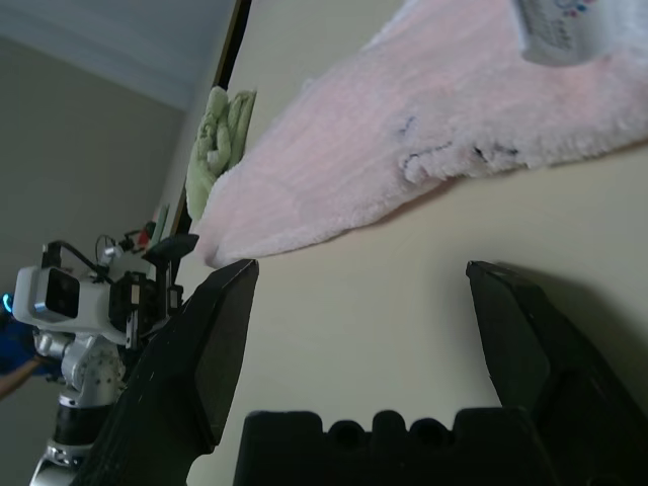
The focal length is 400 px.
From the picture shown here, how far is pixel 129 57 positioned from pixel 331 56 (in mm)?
2100

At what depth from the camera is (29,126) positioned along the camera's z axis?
195.3 centimetres

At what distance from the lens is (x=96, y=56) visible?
2.015 metres

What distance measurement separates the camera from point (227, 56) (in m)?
1.349

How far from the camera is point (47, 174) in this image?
1973 mm

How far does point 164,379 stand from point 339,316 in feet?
0.445

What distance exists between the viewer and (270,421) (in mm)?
66

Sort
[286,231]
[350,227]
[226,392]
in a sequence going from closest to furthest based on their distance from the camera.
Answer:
1. [226,392]
2. [350,227]
3. [286,231]

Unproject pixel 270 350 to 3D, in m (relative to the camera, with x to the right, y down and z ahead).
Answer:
(-0.033, 0.072, 0.267)

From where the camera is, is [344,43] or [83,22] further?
[83,22]

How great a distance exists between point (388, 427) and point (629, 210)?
0.276 ft

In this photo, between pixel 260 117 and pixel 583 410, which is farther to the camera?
pixel 260 117

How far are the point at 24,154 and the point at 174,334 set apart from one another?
2.381m

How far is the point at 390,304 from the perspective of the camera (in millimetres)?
171

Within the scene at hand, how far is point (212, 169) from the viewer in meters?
0.523

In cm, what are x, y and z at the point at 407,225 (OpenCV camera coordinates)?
(3.9, -0.8, 17.7)

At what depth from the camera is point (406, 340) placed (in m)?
0.155
